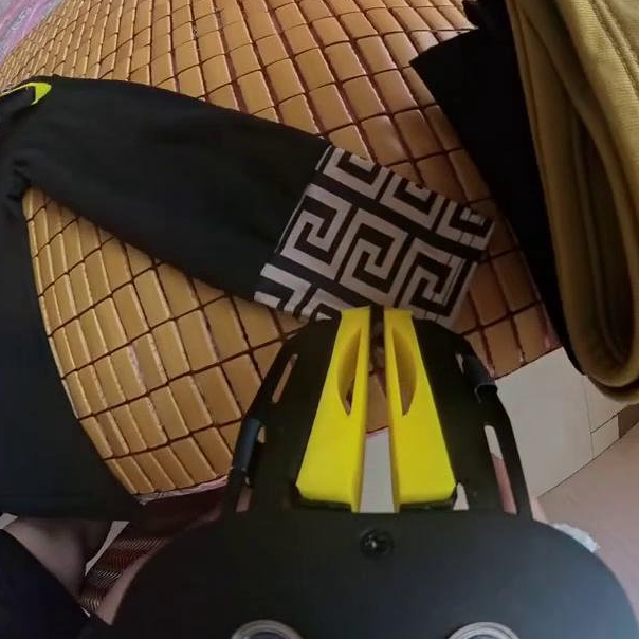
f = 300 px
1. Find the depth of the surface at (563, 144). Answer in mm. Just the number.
78
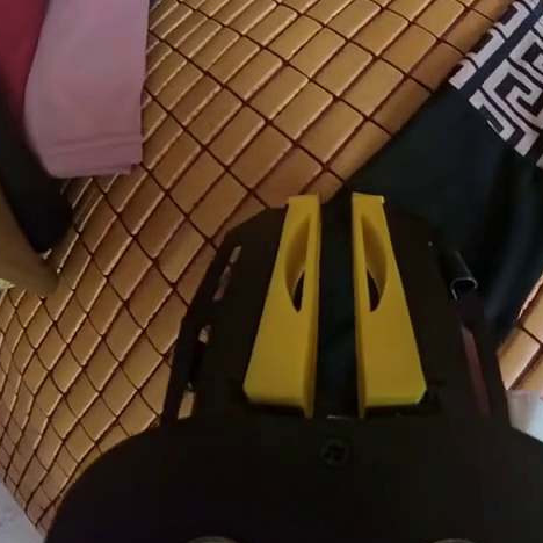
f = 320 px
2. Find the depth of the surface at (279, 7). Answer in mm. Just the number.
224
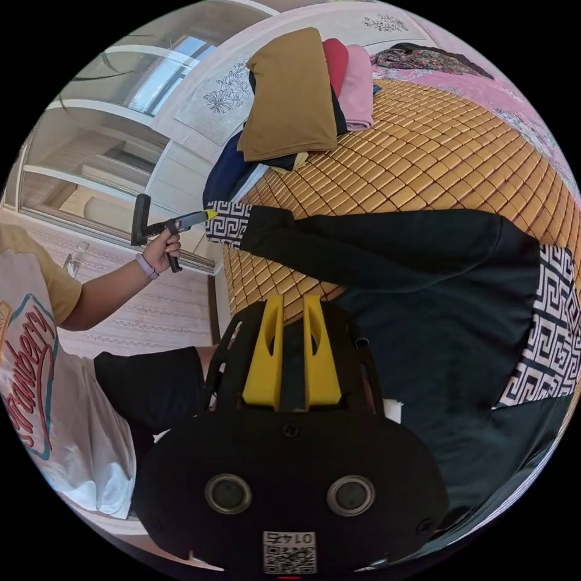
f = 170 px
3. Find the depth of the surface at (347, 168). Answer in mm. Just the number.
260
